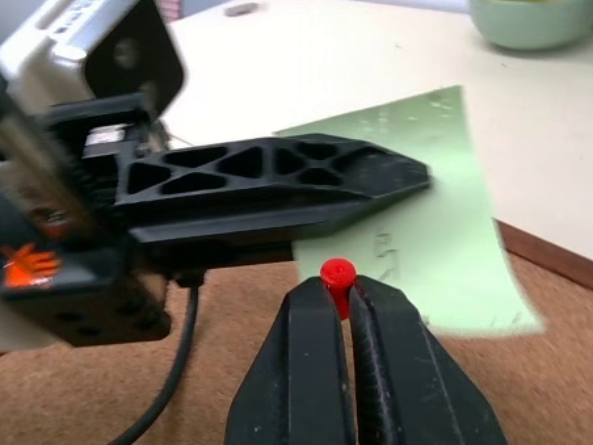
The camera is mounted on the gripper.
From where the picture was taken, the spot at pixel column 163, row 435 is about 0.21 m away.
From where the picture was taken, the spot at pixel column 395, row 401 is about 0.06 m away.
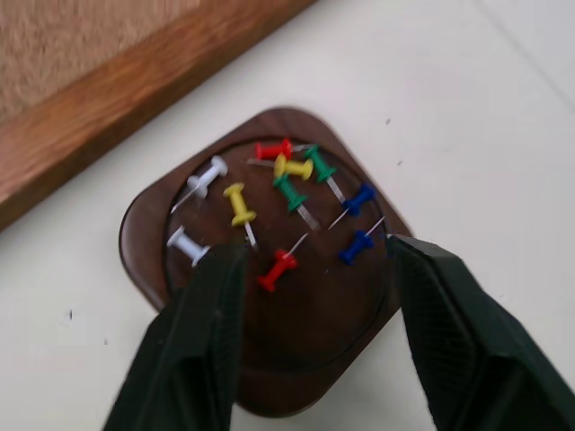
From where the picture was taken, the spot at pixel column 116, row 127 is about 0.12 m away.
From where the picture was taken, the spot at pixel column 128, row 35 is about 0.13 m away.
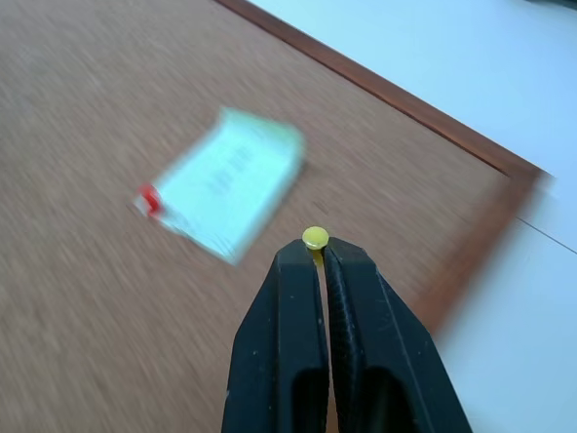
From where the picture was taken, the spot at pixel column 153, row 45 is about 0.25 m away.
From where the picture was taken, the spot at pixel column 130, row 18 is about 0.26 m away.
